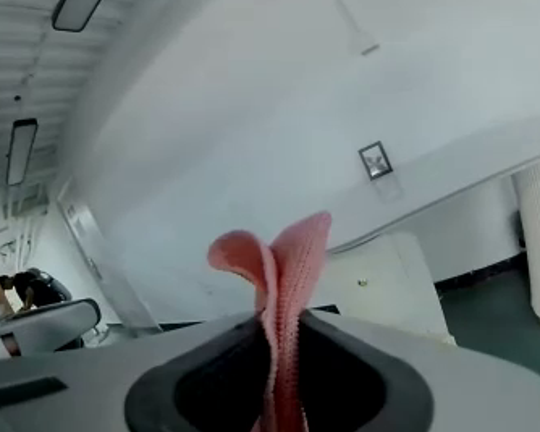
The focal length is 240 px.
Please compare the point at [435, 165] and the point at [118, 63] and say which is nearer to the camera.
The point at [435, 165].
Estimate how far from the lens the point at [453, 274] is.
About 107.4 cm.
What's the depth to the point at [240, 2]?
About 102.1 cm.
